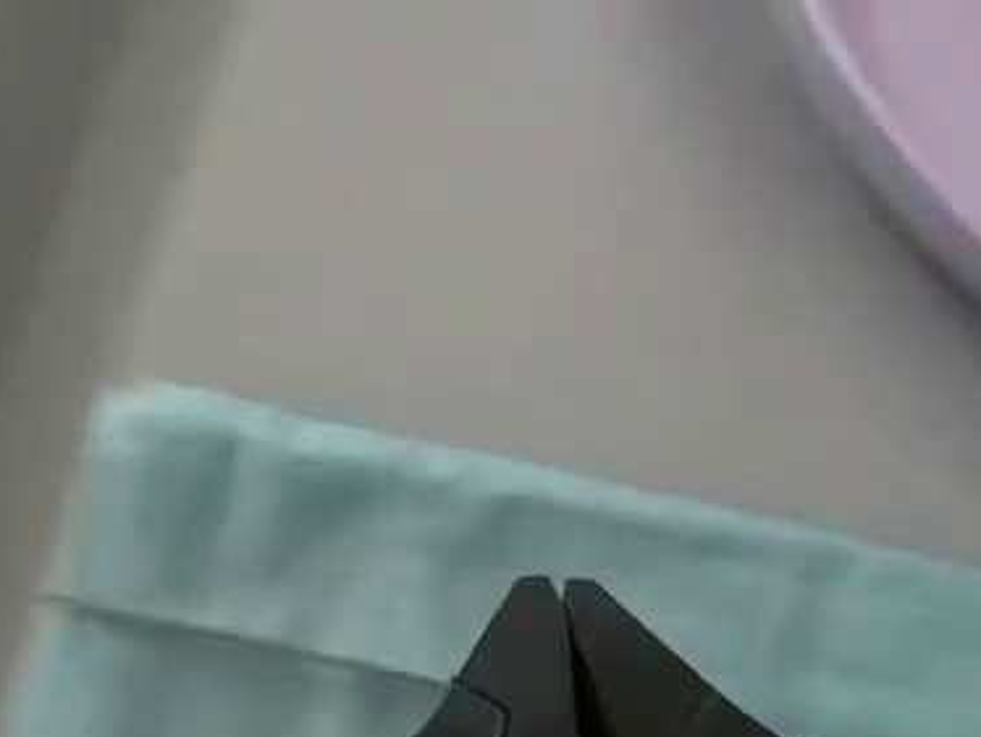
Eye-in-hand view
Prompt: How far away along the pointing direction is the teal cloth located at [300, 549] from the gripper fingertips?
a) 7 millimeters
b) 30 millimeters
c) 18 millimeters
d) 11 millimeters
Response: b

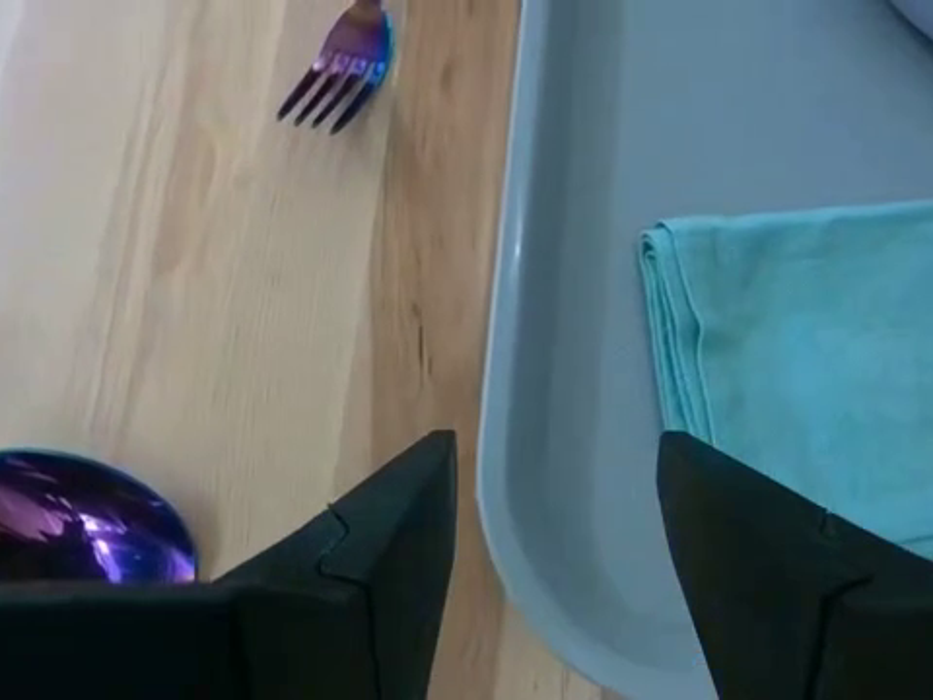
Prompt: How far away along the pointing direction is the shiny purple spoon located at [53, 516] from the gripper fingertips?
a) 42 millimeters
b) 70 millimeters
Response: a

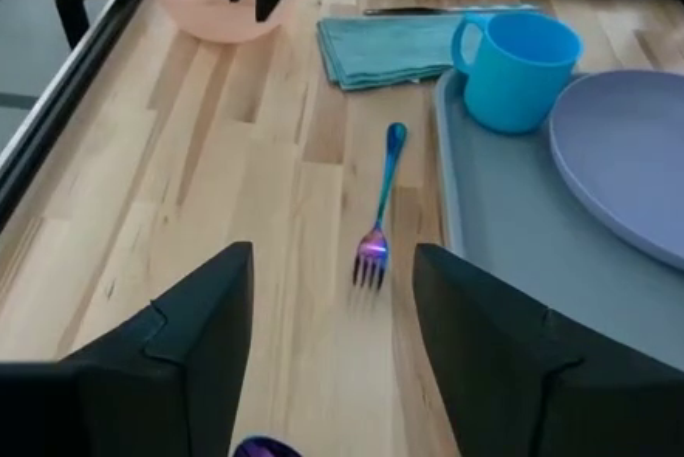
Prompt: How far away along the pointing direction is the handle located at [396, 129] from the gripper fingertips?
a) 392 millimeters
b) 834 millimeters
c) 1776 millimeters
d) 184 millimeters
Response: a

